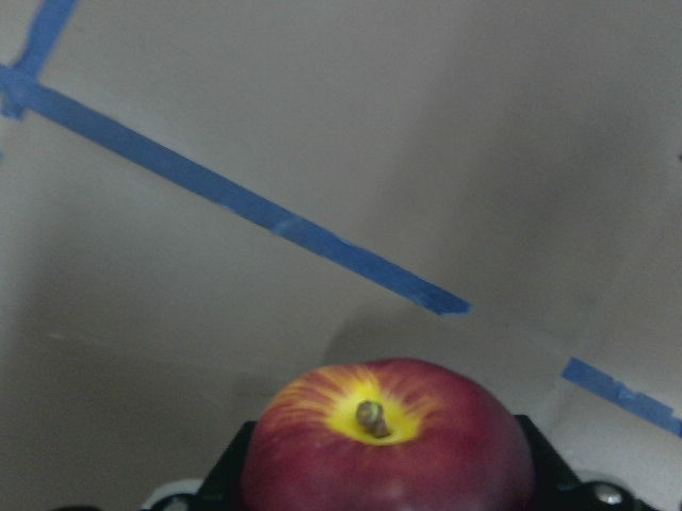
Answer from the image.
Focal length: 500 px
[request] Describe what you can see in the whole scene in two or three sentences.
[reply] A dark red apple with a yellow patch around its stem is at the bottom of the view, between the dark parts of the gripper. Behind it is a plain greyish surface with strips of blue tape on it. The lighting is dim, and there are soft shadows on the surface.
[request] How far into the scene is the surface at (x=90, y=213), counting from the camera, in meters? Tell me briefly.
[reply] 0.157 m or so.
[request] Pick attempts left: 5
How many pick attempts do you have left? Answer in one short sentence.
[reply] I have 5 pick attempts left.
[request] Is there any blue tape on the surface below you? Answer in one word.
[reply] Yes
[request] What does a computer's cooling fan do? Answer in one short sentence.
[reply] It moves air to carry heat away from the computer's parts.
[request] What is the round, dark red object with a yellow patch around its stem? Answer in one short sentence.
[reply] It is an apple.
